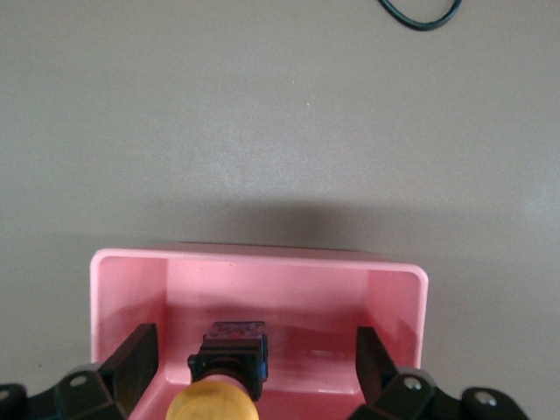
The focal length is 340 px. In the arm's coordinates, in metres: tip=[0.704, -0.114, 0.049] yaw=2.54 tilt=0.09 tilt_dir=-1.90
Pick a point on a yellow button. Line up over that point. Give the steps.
Yellow button: pixel (219, 392)
Spot straight below the gripper: (266, 302)
Error right in the image ≈ -0.015 m
Error up in the image ≈ -0.014 m
Image right, in the arm's axes = (cos(yaw), sin(yaw)) = (cos(2.54), sin(2.54)) = (-0.824, 0.566)
Image up, in the arm's axes = (-sin(yaw), cos(yaw)) = (-0.566, -0.824)
Move = error right × image right + error up × image up = -0.015 × (-0.824, 0.566) + (-0.014) × (-0.566, -0.824) = (0.020, 0.003) m
New position = tip + move = (0.704, -0.114) + (0.020, 0.003) = (0.724, -0.111) m
Length of the move = √(0.020² + 0.003²) = 0.02022 m
Lined up before the move (within 0.02 m)? 0.02022 ≥ 0.02, so no
